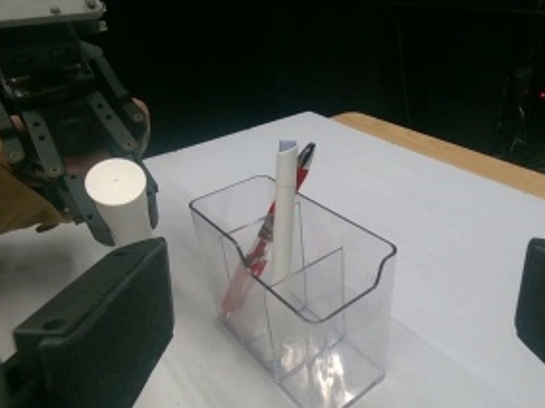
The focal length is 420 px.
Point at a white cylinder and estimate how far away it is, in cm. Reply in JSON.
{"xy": [114, 178], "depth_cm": 19.8}
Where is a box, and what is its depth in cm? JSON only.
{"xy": [311, 322], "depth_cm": 19.9}
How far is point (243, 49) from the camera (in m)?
1.228
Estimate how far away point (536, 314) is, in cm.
8.6
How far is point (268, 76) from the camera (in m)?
1.315
